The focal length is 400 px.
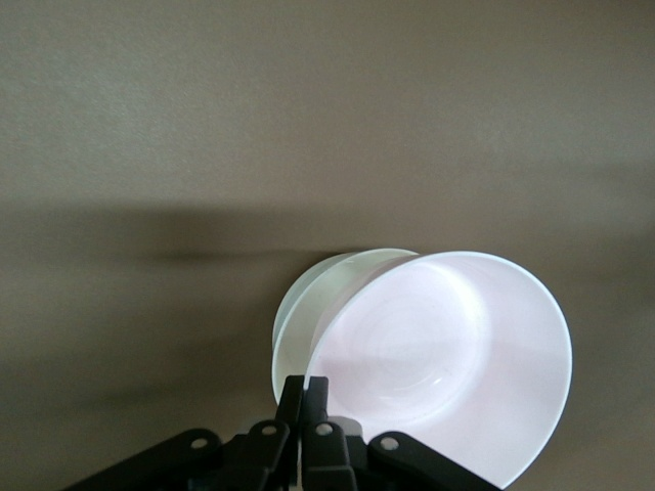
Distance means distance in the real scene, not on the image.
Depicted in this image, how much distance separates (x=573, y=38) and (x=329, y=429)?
0.318 meters

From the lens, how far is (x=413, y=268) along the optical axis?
0.200 meters

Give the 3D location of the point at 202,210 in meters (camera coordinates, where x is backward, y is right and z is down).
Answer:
(-0.210, -0.068, -0.021)

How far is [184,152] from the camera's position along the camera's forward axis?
0.201 meters

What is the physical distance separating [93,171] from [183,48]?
0.074 meters

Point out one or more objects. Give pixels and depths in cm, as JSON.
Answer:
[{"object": "matching plain white bowl", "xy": [307, 312], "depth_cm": 20.9}]

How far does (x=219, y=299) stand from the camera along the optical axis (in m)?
0.222

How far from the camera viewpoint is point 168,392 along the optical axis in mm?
221

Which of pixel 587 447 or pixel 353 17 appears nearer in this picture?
pixel 353 17

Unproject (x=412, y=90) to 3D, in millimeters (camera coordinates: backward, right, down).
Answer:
(-243, 51, -98)

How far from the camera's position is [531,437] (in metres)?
0.181

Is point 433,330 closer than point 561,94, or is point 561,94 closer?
point 433,330

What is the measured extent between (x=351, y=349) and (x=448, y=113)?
16.3cm

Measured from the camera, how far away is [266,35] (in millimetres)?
205

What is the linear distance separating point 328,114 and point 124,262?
0.444ft

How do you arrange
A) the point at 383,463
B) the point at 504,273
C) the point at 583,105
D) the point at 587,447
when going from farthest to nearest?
the point at 587,447, the point at 583,105, the point at 504,273, the point at 383,463

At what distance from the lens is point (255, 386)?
241 mm

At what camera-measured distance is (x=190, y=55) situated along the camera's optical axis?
194 millimetres
